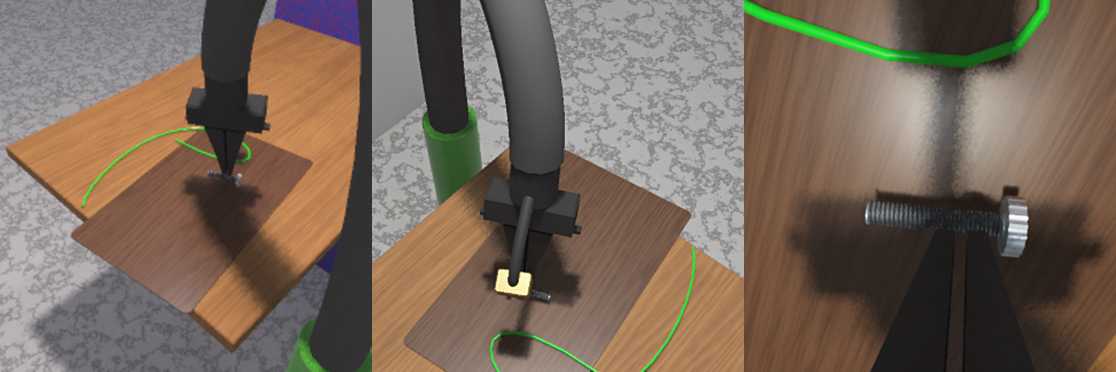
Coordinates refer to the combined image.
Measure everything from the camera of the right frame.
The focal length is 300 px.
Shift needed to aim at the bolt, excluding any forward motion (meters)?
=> 0.010 m to the right and 0.000 m up in the gripper's frame.
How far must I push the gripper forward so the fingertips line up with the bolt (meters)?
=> I'd say 0.013 m.
